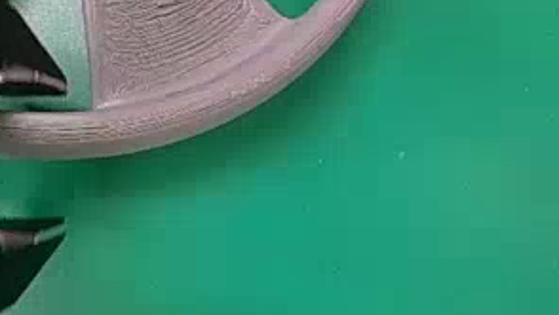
Query: Estimate how far from the lens pixel 84,183 is. Give it in cm.
Result: 20.2
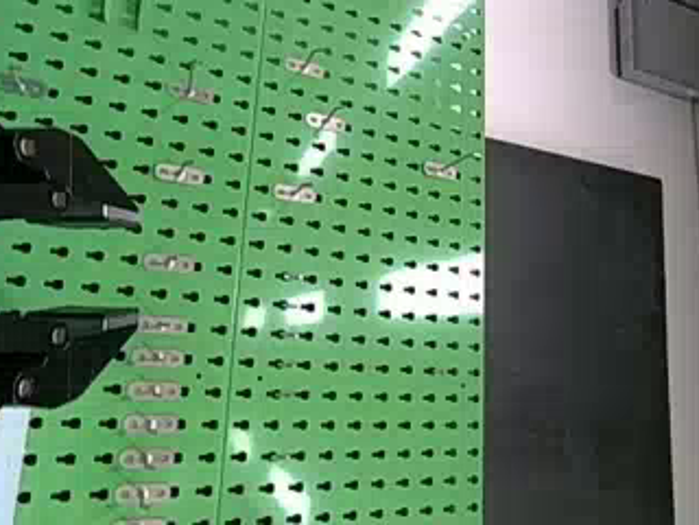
Query: Estimate how far from the lens pixel 660,281 is. Give it in cm.
Result: 124.7
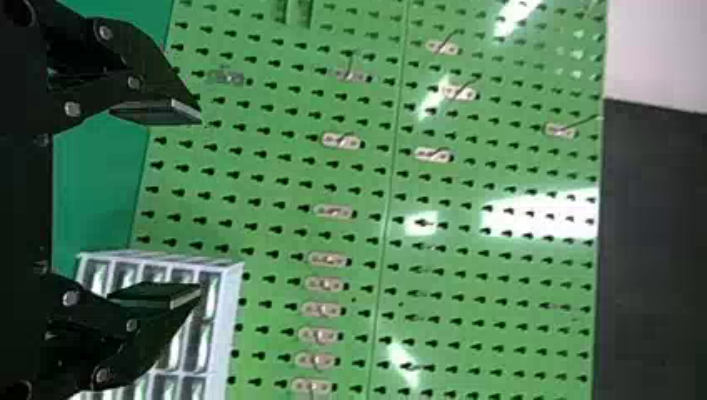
Query: Estimate how far from the lens pixel 449,195 is. Give it in cm.
Result: 77.6
